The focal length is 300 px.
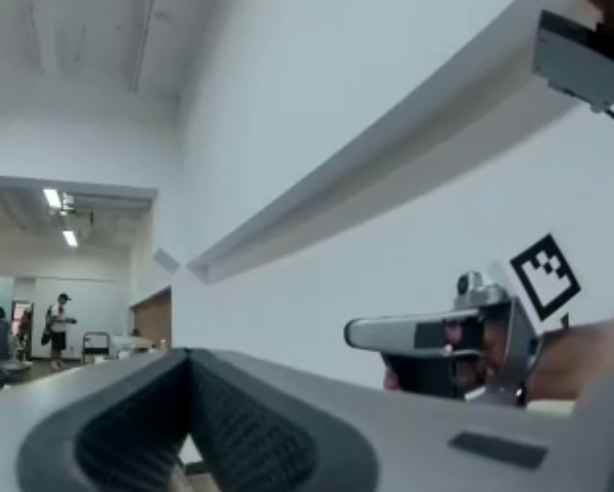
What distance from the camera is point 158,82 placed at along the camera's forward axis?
216.3 centimetres

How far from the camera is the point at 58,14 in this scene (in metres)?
1.292

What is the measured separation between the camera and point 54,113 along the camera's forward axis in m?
1.684

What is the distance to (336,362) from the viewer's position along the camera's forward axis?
1.060 meters

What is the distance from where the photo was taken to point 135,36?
5.916 feet

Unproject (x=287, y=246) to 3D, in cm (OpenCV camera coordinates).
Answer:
(-8.3, 0.1, 131.8)

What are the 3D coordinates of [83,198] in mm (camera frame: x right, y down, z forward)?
(-3035, -612, 3296)

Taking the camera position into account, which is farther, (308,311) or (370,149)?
(308,311)

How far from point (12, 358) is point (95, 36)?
13.420 feet

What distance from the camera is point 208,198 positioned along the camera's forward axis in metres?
1.644

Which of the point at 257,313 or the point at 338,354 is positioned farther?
the point at 257,313

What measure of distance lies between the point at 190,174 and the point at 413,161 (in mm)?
1609

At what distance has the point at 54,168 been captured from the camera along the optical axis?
163.2cm

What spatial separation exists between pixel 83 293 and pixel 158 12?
6.347 metres

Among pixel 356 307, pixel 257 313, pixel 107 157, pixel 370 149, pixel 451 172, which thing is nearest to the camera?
pixel 451 172

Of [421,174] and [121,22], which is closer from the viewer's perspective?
[421,174]

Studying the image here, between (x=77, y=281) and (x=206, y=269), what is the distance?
18.200ft

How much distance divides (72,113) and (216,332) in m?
2.147

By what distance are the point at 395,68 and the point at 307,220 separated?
0.674 meters

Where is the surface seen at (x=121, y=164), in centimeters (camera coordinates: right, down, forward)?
(-143.6, -63.7, 197.7)

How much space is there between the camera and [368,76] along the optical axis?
713mm

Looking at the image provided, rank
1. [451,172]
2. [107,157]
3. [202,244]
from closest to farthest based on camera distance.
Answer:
[451,172]
[202,244]
[107,157]

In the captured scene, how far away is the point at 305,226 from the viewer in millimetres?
1223
